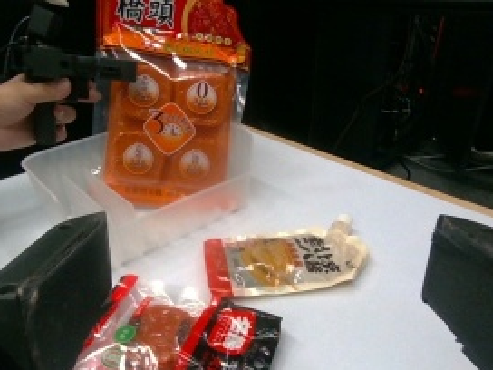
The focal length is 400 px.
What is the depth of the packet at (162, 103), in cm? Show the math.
Real span ≈ 16.1 cm
Endpoints: (107, 103), (241, 103)
Apparent span = 241 − 107 = 134 px
Depth = focal length × real span / apparent span = 400 × 16.1 / 134 = 48.1 cm
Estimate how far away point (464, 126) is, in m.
1.741
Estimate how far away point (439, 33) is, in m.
1.841
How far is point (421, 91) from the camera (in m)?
1.930
